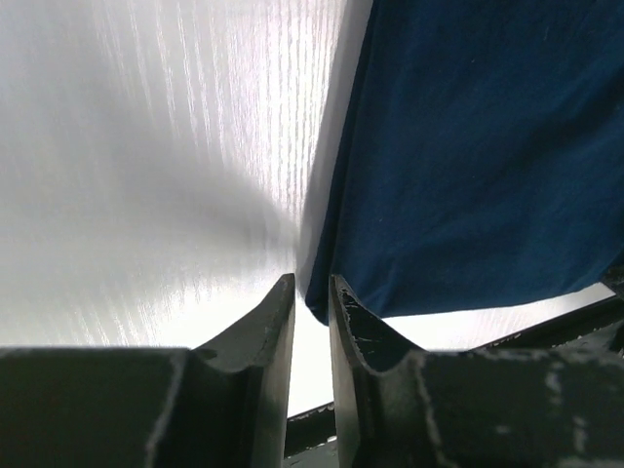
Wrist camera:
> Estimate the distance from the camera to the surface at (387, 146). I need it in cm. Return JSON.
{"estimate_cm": 14.5}
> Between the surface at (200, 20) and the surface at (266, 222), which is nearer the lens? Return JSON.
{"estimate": "surface at (200, 20)"}
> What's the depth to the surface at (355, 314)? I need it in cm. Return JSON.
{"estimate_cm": 10.1}
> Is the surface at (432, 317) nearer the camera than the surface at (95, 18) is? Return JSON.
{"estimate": false}
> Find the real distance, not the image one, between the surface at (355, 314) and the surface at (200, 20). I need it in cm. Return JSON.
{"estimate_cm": 9.2}
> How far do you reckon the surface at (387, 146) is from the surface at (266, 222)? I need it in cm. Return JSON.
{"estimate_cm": 5.5}
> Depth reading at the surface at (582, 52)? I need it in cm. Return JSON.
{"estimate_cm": 15.3}
